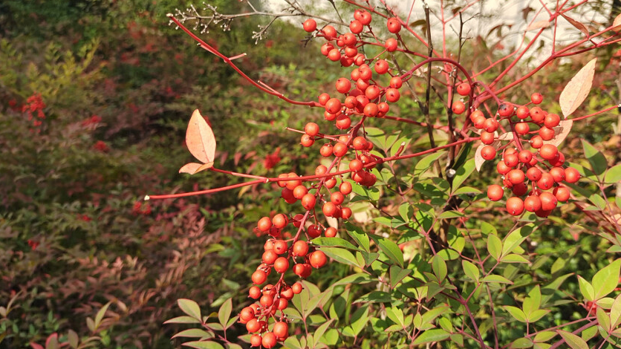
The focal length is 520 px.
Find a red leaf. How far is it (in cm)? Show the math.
Pixel: (200, 138)
Edges: (193, 111), (206, 162)
Span in pixels = √((206 − 193)² + (162 − 111)²) = 53 px
True span ≈ 2.1 cm
Distance = focal length × true span ÷ span in pixels = 520 × 2.1 ÷ 53 = 20.6 cm
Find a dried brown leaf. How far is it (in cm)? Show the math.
Pixel: (577, 88)
Edges: (562, 113), (596, 59)
Span in pixels = √((596 − 562)² + (113 − 59)²) = 64 px
True span ≈ 2.8 cm
Distance = focal length × true span ÷ span in pixels = 520 × 2.8 ÷ 64 = 22.8 cm
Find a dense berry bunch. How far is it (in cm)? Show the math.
Pixel: (524, 157)
Edges: (502, 103), (548, 214)
Span in pixels = √((548 − 502)² + (214 − 103)²) = 120 px
True span ≈ 5.0 cm
Distance = focal length × true span ÷ span in pixels = 520 × 5.0 ÷ 120 = 21.7 cm
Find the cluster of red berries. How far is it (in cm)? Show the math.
Pixel: (323, 182)
Edges: (258, 345), (391, 18)
Span in pixels = √((391 − 258)² + (345 − 18)²) = 353 px
True span ≈ 15.7 cm
Distance = focal length × true span ÷ span in pixels = 520 × 15.7 ÷ 353 = 23.1 cm
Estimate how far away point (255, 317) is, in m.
0.232
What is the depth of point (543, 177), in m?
0.206
